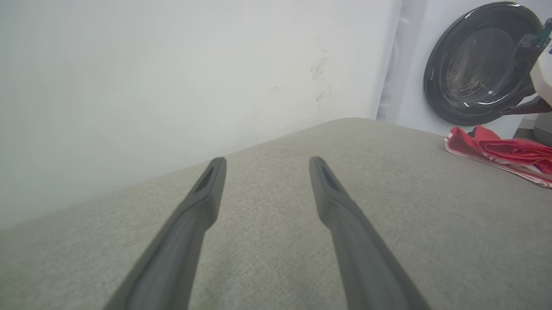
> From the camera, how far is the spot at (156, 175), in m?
0.431 m
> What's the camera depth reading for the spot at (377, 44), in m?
0.856 m
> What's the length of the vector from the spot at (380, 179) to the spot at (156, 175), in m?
0.412 m
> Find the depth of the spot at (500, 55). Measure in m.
0.782 m
